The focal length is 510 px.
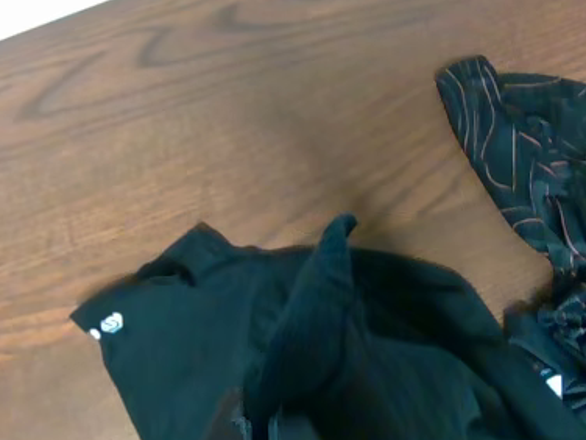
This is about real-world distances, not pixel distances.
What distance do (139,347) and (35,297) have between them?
0.12 m

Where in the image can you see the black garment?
(388, 350)

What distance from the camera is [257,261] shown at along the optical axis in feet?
1.48

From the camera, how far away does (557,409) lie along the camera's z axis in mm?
371

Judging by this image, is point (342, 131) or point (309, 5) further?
point (309, 5)

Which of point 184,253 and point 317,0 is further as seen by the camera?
point 317,0

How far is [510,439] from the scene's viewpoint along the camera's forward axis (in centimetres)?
36.2

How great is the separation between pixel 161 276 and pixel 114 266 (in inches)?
1.99

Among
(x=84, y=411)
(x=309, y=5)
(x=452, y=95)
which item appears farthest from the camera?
(x=309, y=5)

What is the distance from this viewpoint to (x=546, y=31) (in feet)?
1.67

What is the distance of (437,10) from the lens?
523mm

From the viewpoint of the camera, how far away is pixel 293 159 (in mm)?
484

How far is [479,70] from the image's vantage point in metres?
0.49

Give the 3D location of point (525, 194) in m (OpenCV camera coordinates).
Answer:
(0.198, -0.022, 0.448)

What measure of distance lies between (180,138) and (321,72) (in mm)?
155

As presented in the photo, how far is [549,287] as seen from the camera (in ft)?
1.43

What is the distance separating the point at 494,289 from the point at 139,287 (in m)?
0.31

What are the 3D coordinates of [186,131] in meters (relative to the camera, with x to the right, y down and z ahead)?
(-0.107, -0.087, 0.501)
